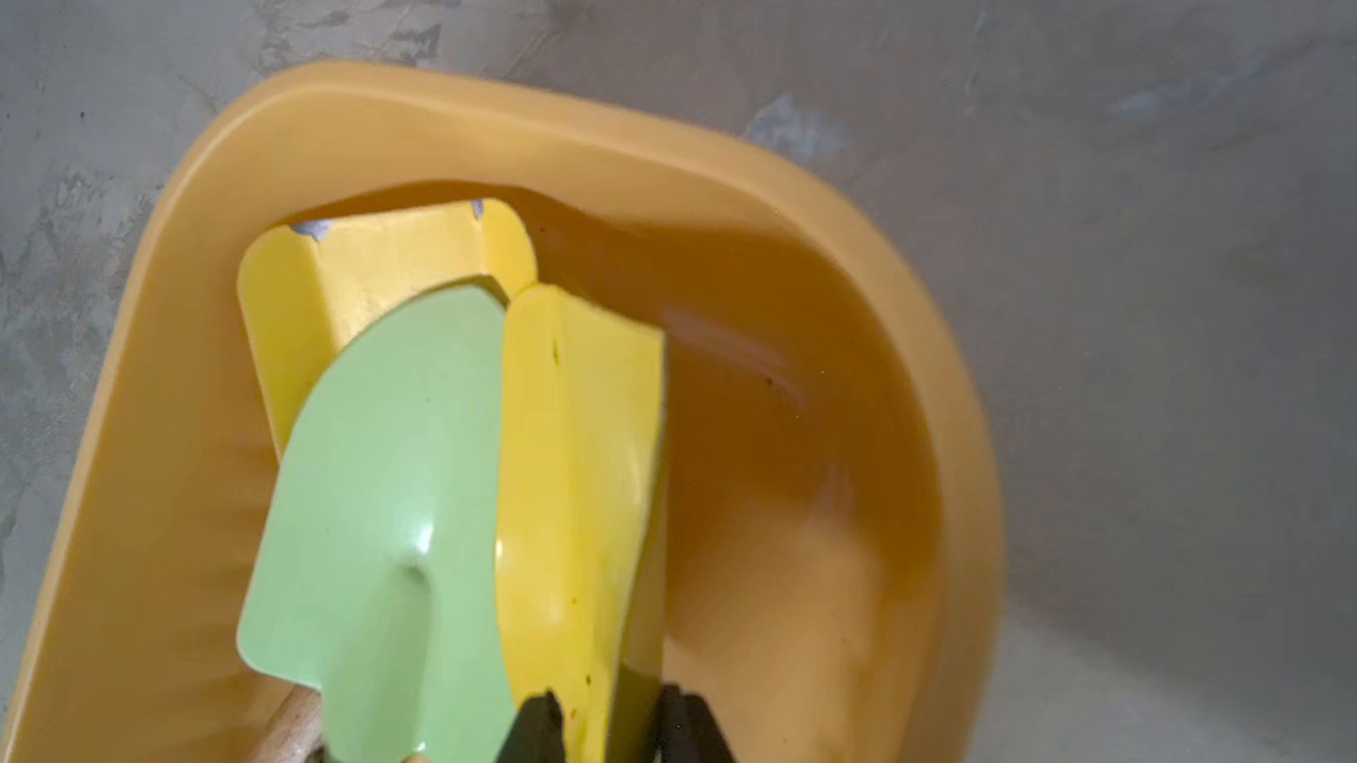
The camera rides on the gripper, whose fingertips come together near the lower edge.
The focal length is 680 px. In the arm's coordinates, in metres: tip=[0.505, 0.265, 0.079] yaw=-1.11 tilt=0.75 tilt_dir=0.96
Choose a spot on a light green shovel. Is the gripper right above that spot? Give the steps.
Light green shovel: at (386, 509)
Going straight down, the gripper lands at: (612, 741)
Offset right in the image ≈ -0.064 m
Offset up in the image ≈ 0.028 m
Image right, in the arm's axes = (cos(yaw), sin(yaw)) = (cos(-1.11), sin(-1.11)) = (0.445, -0.896)
Image up, in the arm's axes = (-sin(yaw), cos(yaw)) = (0.896, 0.445)
Move = offset right × image right + offset up × image up = -0.064 × (0.445, -0.896) + 0.028 × (0.896, 0.445) = (-0.003, 0.070) m
New position = tip + move = (0.505, 0.265) + (-0.003, 0.070) = (0.502, 0.335) m
Distance to move = √((-0.003)² + 0.070²) = 0.070 m
Lined up (within 0.02 m)? 0.070 ≥ 0.02, so no
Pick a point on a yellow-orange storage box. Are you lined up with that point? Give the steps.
Yellow-orange storage box: at (596, 119)
Going straight down, the gripper lands at: (612, 741)
Offset right in the image ≈ 0.002 m
Offset up in the image ≈ 0.082 m
Image right, in the arm's axes = (cos(yaw), sin(yaw)) = (cos(-1.11), sin(-1.11)) = (0.445, -0.896)
Image up, in the arm's axes = (-sin(yaw), cos(yaw)) = (0.896, 0.445)
Move = offset right × image right + offset up × image up = 0.002 × (0.445, -0.896) + 0.082 × (0.896, 0.445) = (0.074, 0.035) m
New position = tip + move = (0.505, 0.265) + (0.074, 0.035) = (0.579, 0.300) m
Distance to move = √(0.074² + 0.035²) = 0.082 m
Lined up (within 0.02 m)? 0.082 ≥ 0.02, so no
